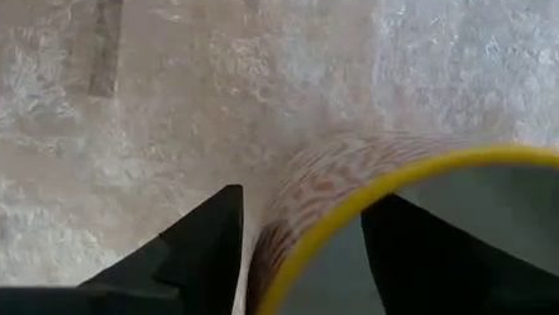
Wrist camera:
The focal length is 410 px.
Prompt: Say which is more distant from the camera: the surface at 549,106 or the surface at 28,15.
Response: The surface at 549,106

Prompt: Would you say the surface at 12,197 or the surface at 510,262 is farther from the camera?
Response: The surface at 12,197

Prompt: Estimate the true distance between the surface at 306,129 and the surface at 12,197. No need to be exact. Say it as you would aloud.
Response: Eleven centimetres

